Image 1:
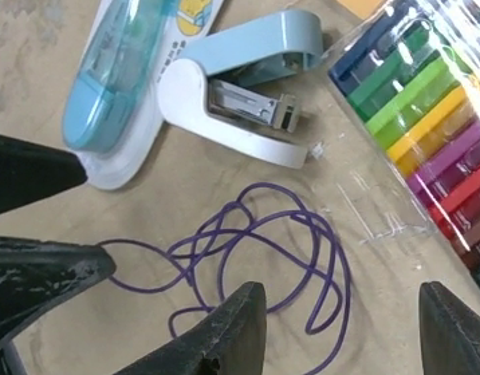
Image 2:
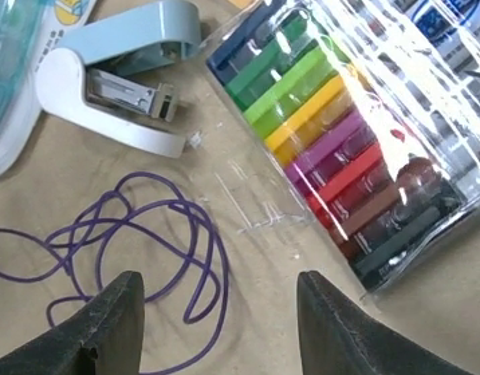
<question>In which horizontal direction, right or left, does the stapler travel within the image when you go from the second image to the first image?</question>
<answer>right</answer>
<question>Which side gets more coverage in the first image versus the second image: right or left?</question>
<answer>left</answer>
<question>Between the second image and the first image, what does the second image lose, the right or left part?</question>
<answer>left</answer>
